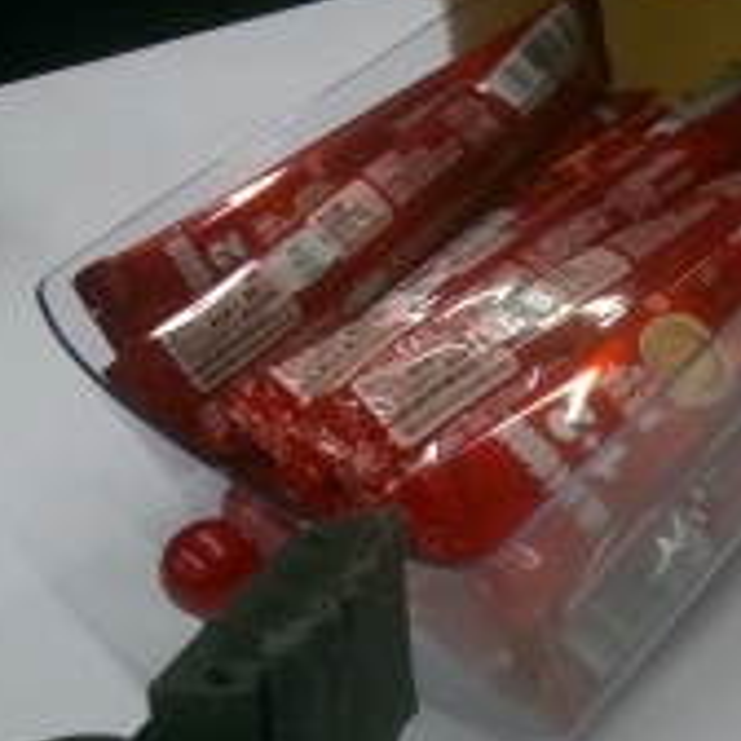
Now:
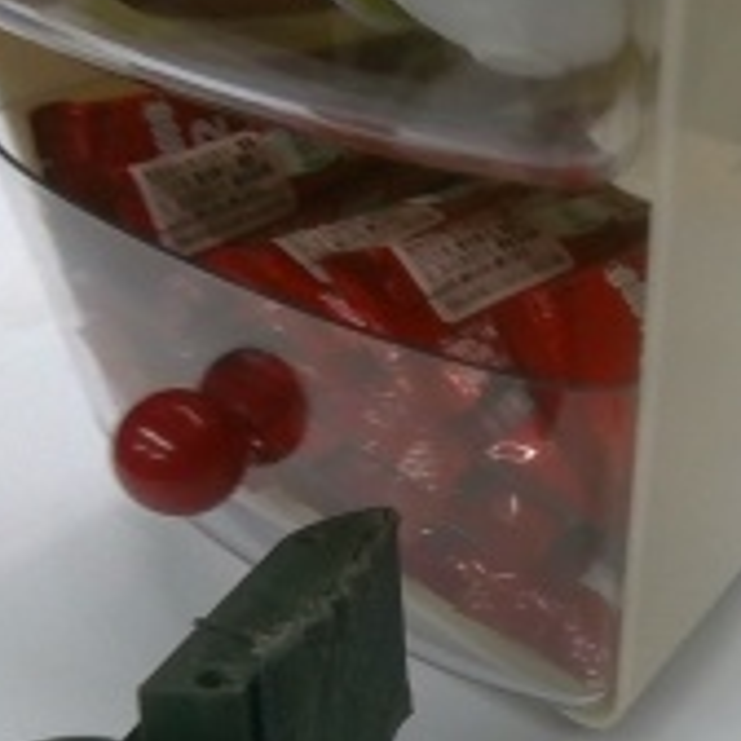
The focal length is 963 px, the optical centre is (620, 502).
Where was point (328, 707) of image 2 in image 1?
on the gripper
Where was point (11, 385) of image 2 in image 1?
hidden
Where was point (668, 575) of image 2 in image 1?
out of view
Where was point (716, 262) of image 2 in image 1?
out of view
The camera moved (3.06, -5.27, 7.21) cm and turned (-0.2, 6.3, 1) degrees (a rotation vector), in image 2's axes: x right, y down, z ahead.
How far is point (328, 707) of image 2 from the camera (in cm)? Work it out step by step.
Same point in image 1: it moves with the camera, so can't triangulate
Depth ≈ 7.8 cm
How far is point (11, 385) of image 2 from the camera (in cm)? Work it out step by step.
Same point in image 1: hidden, so can't triangulate
Depth ≈ 23.1 cm
